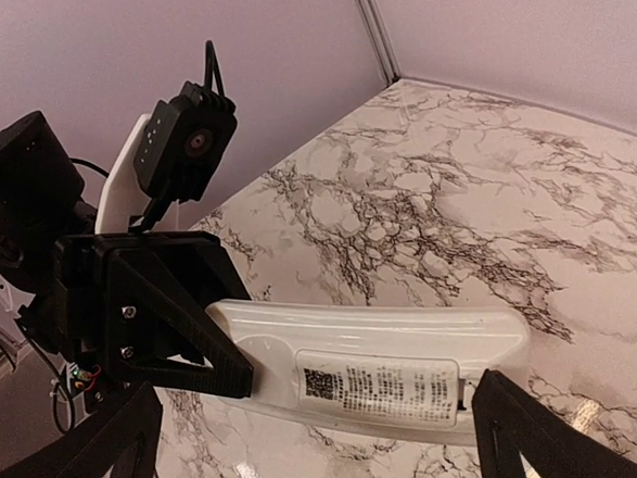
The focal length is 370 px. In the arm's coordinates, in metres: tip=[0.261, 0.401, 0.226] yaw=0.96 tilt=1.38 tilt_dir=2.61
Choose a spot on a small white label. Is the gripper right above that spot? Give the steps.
Small white label: at (373, 390)
Spot straight below the gripper: (353, 434)
Error right in the image ~ 0.011 m
Error up in the image ~ 0.010 m
Image right, in the arm's axes = (cos(yaw), sin(yaw)) = (cos(0.96), sin(0.96)) = (0.574, 0.819)
Image up, in the arm's axes = (-sin(yaw), cos(yaw)) = (-0.819, 0.574)
Move = error right * image right + error up * image up = 0.011 * (0.574, 0.819) + 0.010 * (-0.819, 0.574) = (-0.002, 0.015) m
Goal = tip + move = (0.261, 0.401) + (-0.002, 0.015) = (0.259, 0.416) m
Distance to move = sqrt((-0.002)**2 + 0.015**2) = 0.015 m
Lined up (within 0.02 m)? 0.015 < 0.02, so yes
